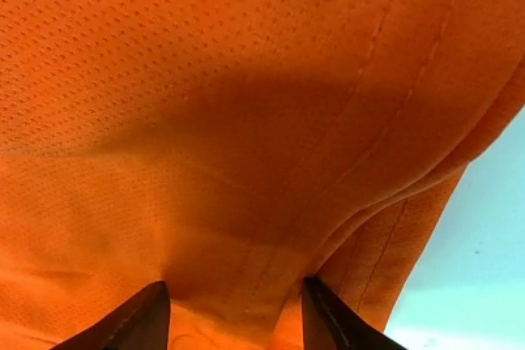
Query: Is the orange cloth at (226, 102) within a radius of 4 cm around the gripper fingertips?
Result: no
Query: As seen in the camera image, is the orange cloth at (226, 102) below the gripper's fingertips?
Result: no
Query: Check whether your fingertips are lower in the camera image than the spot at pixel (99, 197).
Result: yes
